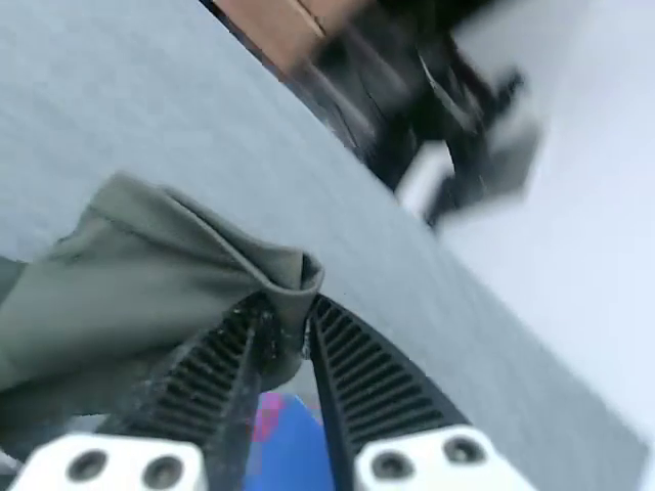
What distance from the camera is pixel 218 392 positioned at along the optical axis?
0.301 feet

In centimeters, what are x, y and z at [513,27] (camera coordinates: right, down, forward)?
(58.4, -64.6, 142.3)

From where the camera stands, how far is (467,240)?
1101 mm

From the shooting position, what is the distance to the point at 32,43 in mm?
304

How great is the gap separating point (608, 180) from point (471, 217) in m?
0.331

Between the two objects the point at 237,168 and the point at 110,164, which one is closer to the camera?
the point at 110,164

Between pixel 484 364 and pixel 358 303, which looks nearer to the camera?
pixel 358 303

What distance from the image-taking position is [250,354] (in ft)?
0.351

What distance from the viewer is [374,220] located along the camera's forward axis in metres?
0.402

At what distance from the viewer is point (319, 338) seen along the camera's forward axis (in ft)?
0.360

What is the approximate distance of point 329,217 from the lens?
0.380 meters

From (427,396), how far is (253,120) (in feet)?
1.026

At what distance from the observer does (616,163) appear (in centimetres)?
90.3

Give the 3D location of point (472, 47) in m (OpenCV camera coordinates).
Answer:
(0.493, -0.626, 1.525)

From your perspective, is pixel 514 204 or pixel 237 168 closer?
pixel 237 168

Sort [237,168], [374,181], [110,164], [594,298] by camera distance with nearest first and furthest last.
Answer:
[110,164]
[237,168]
[374,181]
[594,298]

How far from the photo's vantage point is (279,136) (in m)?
0.376

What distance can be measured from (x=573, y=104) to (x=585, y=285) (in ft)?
1.950

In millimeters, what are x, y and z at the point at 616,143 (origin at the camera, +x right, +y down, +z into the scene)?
(596, -193, 942)

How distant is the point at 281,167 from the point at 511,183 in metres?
0.908

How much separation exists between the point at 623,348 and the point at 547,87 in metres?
0.840

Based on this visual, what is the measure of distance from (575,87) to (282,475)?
1234mm

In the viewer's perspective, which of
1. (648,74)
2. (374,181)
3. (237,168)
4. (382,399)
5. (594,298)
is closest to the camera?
(382,399)
